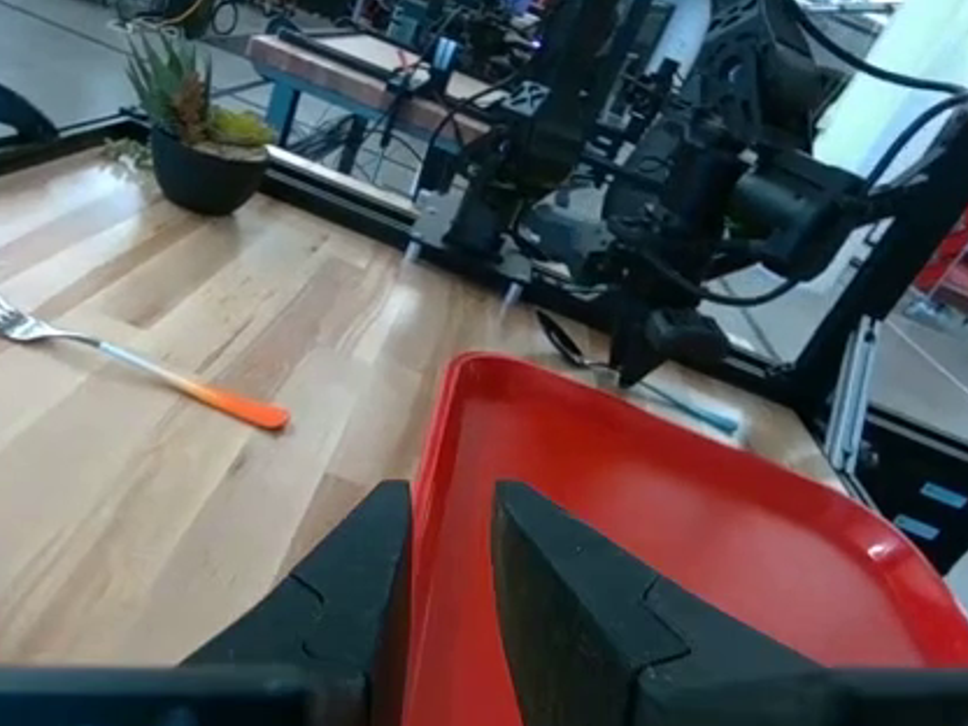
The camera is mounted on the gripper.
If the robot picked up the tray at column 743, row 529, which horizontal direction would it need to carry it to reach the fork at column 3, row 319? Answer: Left
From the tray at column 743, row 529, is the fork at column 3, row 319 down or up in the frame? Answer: Up
